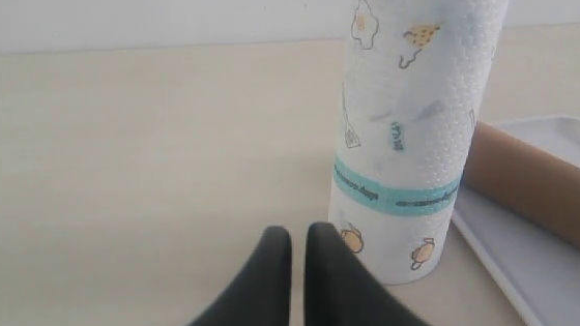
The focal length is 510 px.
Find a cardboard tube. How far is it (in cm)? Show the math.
Position in the image: (571, 202)
Opposite edges: (541, 226), (571, 165)
Size in the image = √((571 - 541)² + (226 - 165)²) = 68 px
Physical size ≈ 4.8 cm
Depth = focal length × physical size / size in the image = 510 × 4.8 / 68 = 36.0 cm
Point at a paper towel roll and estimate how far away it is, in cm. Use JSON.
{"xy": [428, 13], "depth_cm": 24.1}
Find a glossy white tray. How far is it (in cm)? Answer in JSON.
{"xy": [571, 298], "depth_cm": 33.0}
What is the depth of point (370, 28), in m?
0.259
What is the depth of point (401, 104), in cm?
26.8
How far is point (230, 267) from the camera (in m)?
0.349
